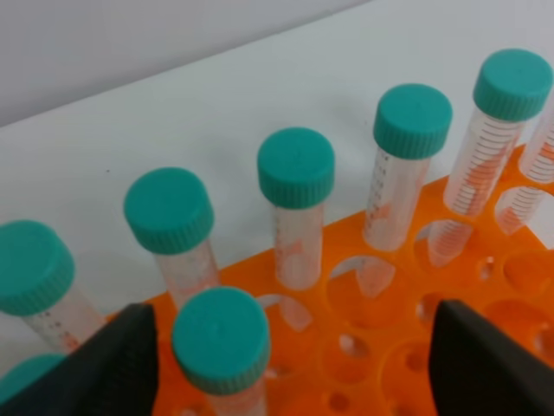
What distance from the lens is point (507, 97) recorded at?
0.149 metres

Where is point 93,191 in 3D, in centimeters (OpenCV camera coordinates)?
(-10.0, -1.0, 28.0)

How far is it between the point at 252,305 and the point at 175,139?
20.7cm

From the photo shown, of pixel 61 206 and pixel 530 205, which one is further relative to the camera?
pixel 61 206

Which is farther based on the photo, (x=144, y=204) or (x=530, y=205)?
(x=530, y=205)

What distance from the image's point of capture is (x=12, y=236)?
12.1cm

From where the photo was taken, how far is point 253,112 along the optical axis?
313 mm

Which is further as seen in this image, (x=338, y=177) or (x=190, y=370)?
(x=338, y=177)

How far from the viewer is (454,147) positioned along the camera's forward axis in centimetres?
29.3

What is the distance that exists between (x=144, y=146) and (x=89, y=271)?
8.1cm

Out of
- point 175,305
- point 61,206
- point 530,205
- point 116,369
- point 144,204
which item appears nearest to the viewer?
point 116,369

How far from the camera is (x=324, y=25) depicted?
35.9 centimetres

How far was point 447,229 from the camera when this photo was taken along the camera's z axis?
7.99 inches

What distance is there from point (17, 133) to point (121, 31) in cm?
8.4

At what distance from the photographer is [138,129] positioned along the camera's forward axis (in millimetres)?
307

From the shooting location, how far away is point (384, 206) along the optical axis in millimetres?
173

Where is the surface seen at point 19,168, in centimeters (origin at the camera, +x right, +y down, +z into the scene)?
(-14.4, -2.3, 29.1)

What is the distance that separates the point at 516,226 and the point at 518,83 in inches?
4.15

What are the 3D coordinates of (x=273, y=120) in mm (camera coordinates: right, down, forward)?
(-5, -53, 309)

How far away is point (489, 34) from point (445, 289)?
0.235 meters

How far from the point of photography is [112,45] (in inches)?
12.27

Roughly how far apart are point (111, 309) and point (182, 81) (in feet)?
0.510

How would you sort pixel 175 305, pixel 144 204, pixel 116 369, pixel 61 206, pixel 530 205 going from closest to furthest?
pixel 116 369, pixel 144 204, pixel 175 305, pixel 530 205, pixel 61 206
